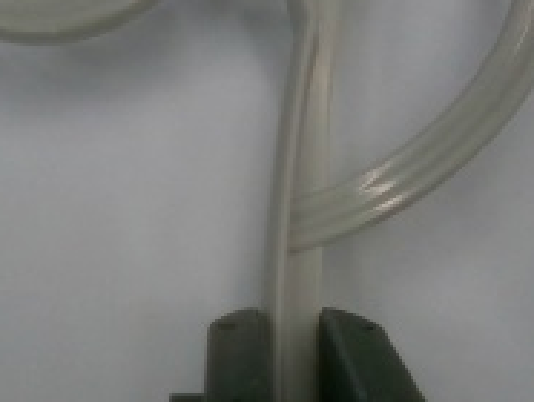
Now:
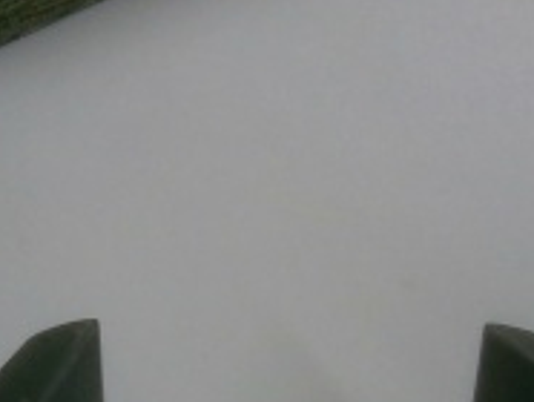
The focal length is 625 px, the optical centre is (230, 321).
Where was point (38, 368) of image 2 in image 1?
on the gripper
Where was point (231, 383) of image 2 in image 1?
[20, 134]
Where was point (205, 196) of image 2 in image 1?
out of view
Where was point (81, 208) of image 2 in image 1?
out of view
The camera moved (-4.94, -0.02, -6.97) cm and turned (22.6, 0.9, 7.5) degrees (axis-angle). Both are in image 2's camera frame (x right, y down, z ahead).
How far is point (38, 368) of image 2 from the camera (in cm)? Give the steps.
In image 1: it moves with the camera, so can't triangulate
Estimated depth ≈ 8.5 cm
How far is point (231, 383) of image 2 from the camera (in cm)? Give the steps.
In image 1: (20, 134)
Lens distortion: small
Without the rotation = (20, 134) rotated by (-22.6, -0.9, -7.5) degrees = (9, 414)
Shift in x = 9 − 231 = -222 px
Pixels from centre = 9 − 230 = -221 px
Depth = (focal length × move right − pixels from centre × move ahead) / shift = (625 × (-4.94) − (-221) × (-6.97)) / (-222) = (-3087.5 − 1540.37) / (-222) = -4627.87 / (-222) = 20.8 cm
